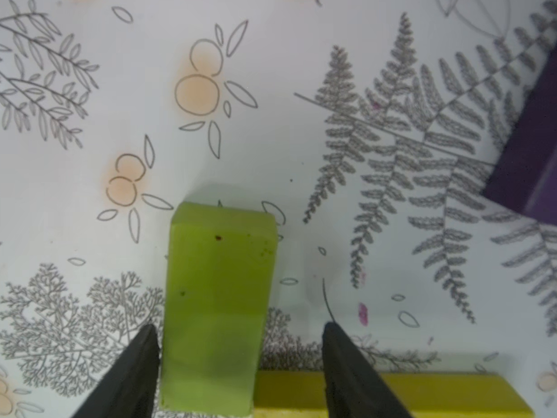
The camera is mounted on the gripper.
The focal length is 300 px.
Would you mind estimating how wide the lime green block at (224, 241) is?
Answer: 2.9cm
